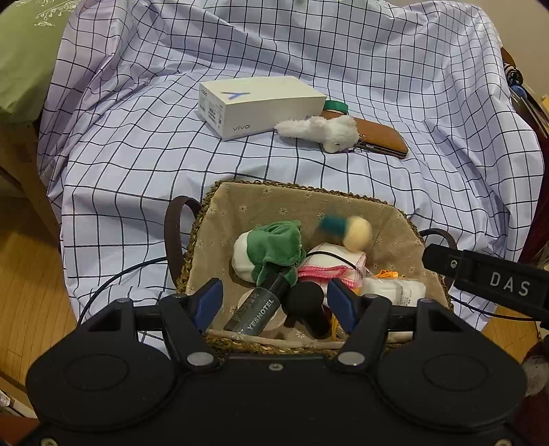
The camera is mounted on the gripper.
**Question:** Looking from the camera, how much further away is point (310, 90) than point (377, 186)?
**Answer:** 5.8 centimetres

**Question:** Depth of point (130, 92) from the viewer?
**Answer:** 38.2 centimetres

**Question:** I'm wondering how far point (130, 92) is from point (81, 278).
**Answer:** 34.7 centimetres

